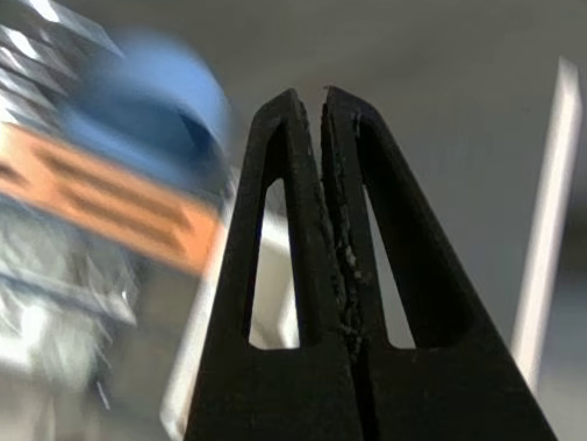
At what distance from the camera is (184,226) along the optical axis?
0.534 meters

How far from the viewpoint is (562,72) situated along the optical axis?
0.581 meters

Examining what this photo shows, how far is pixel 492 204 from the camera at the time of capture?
47.9 cm

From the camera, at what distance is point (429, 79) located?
25.02 inches

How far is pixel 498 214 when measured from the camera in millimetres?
470

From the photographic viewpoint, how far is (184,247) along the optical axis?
0.527 meters

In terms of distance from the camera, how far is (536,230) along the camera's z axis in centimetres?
44.0

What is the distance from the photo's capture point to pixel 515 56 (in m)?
0.581

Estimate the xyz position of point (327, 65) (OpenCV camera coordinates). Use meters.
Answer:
(0.026, -0.131, 0.640)

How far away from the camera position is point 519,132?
485mm
